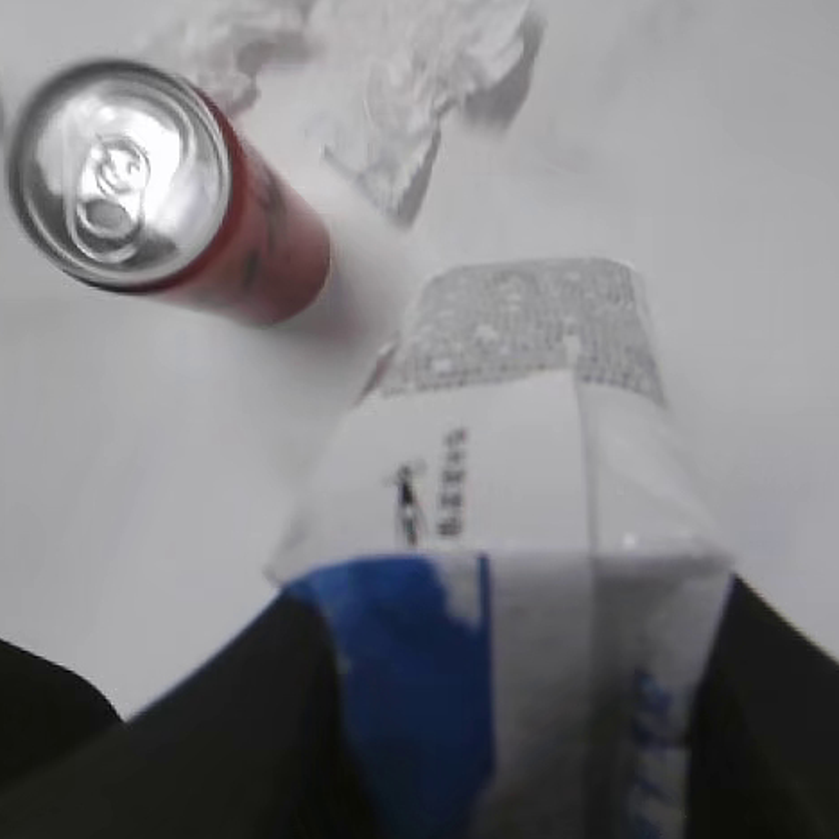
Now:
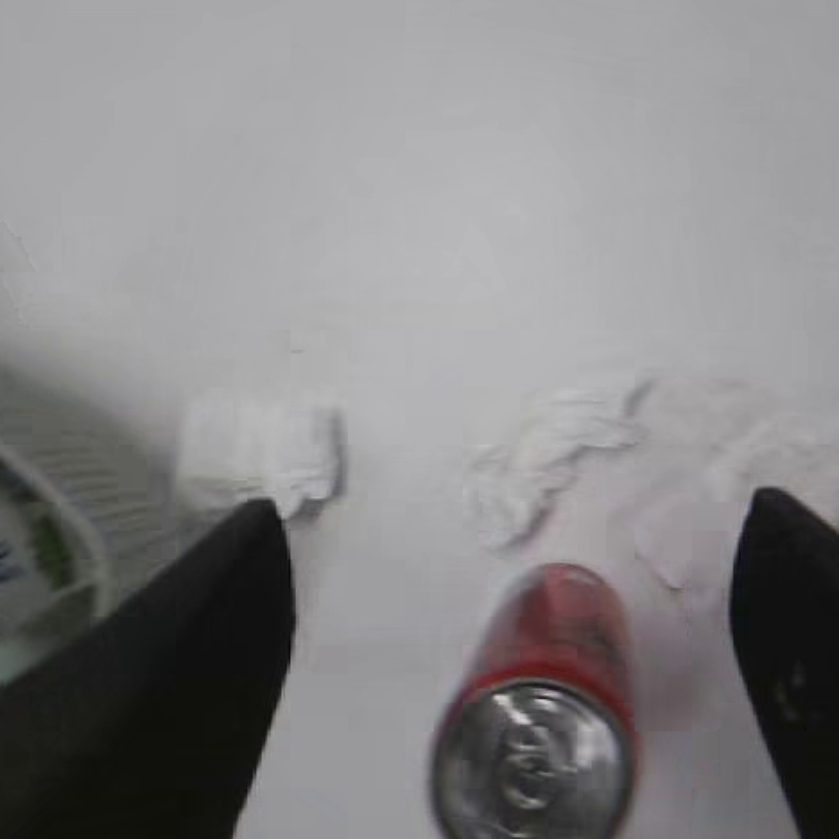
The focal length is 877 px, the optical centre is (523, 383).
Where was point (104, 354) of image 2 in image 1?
out of view
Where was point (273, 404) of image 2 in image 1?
out of view
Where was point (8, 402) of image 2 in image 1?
out of view
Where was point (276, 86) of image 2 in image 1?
out of view
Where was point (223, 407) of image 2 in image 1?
out of view
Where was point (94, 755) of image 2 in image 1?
on the gripper
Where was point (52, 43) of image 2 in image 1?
out of view
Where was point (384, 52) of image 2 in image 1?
out of view
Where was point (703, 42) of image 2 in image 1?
out of view
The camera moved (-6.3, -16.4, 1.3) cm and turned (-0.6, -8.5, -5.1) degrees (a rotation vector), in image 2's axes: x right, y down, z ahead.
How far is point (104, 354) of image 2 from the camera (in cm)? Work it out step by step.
In image 1: out of view, so can't triangulate
Depth by eye ~ 38.4 cm
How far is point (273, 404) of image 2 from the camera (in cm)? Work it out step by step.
In image 1: out of view, so can't triangulate
Depth by eye ~ 37.6 cm
